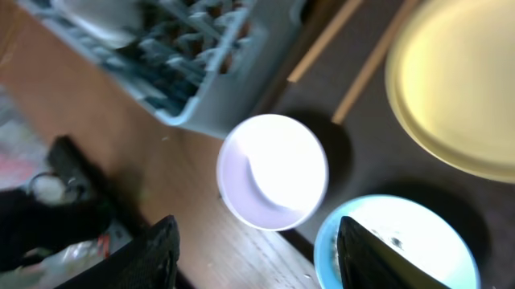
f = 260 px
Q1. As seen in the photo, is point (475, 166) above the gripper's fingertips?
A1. Yes.

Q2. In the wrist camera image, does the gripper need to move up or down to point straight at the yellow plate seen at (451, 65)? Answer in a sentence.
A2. From the wrist cam's viewpoint, getting the tool on the yellow plate means going up.

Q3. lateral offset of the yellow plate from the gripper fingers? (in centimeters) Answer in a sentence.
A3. Measured sideways from the fingers, the position of the yellow plate is 18.5 cm right.

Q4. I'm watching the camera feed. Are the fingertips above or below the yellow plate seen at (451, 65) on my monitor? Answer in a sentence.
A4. In the image, the fingertips are below the yellow plate seen at (451, 65).

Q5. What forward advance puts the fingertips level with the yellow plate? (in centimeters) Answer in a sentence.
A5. Counting only the direction the gripper points, the yellow plate is ahead of the jaw tips by 18.3 cm.

